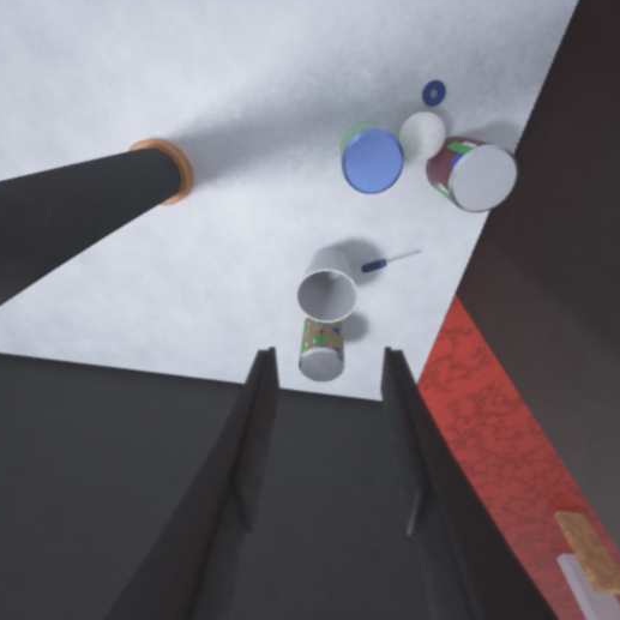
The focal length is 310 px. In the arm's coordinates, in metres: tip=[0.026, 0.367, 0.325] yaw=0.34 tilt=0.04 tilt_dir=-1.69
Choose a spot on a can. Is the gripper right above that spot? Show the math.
Can: pixel (371, 158)
Where the gripper would land: (333, 157)
Error right in the picture ≈ 0.040 m
Error up in the picture ≈ 0.016 m
Picture right, in the arm's axes = (cos(yaw), sin(yaw)) = (cos(0.34), sin(0.34)) = (0.943, 0.333)
Picture up, in the arm's axes = (-sin(yaw), cos(yaw)) = (-0.333, 0.943)
Move = error right × picture right + error up × picture up = 0.040 × (0.943, 0.333) + 0.016 × (-0.333, 0.943) = (0.032, 0.028) m
New position = tip + move = (0.026, 0.367) + (0.032, 0.028) = (0.058, 0.395) m
Distance to move = √(0.032² + 0.028²) = 0.043 m
Lined up (within 0.02 m)? 0.043 ≥ 0.02, so no
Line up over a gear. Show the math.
Gear: pixel (439, 92)
Where the gripper would land: (333, 157)
Error right in the picture ≈ 0.132 m
Error up in the picture ≈ 0.076 m
Picture right, in the arm's axes = (cos(yaw), sin(yaw)) = (cos(0.34), sin(0.34)) = (0.943, 0.333)
Picture up, in the arm's axes = (-sin(yaw), cos(yaw)) = (-0.333, 0.943)
Move = error right × picture right + error up × picture up = 0.132 × (0.943, 0.333) + 0.076 × (-0.333, 0.943) = (0.099, 0.116) m
New position = tip + move = (0.026, 0.367) + (0.099, 0.116) = (0.125, 0.483) m
Distance to move = √(0.099² + 0.116²) = 0.153 m
Lined up already (within 0.02 m)? 0.153 ≥ 0.02, so no
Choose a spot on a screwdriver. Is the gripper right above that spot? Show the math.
Screwdriver: pixel (380, 263)
Where the gripper would land: (333, 157)
Error right in the picture ≈ 0.077 m
Error up in the picture ≈ -0.159 m
Picture right, in the arm's axes = (cos(yaw), sin(yaw)) = (cos(0.34), sin(0.34)) = (0.943, 0.333)
Picture up, in the arm's axes = (-sin(yaw), cos(yaw)) = (-0.333, 0.943)
Move = error right × picture right + error up × picture up = 0.077 × (0.943, 0.333) + (-0.159) × (-0.333, 0.943) = (0.126, -0.124) m
New position = tip + move = (0.026, 0.367) + (0.126, -0.124) = (0.152, 0.243) m
Distance to move = √(0.126² + (-0.124)²) = 0.177 m
Lined up (within 0.02 m)? 0.177 ≥ 0.02, so no
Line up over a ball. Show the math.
Ball: pixel (422, 136)
Where the gripper would land: (333, 157)
Error right in the picture ≈ 0.107 m
Error up in the picture ≈ 0.031 m
Picture right, in the arm's axes = (cos(yaw), sin(yaw)) = (cos(0.34), sin(0.34)) = (0.943, 0.333)
Picture up, in the arm's axes = (-sin(yaw), cos(yaw)) = (-0.333, 0.943)
Move = error right × picture right + error up × picture up = 0.107 × (0.943, 0.333) + 0.031 × (-0.333, 0.943) = (0.091, 0.065) m
New position = tip + move = (0.026, 0.367) + (0.091, 0.065) = (0.117, 0.432) m
Distance to move = √(0.091² + 0.065²) = 0.112 m
Lined up already (within 0.02 m)? 0.112 ≥ 0.02, so no
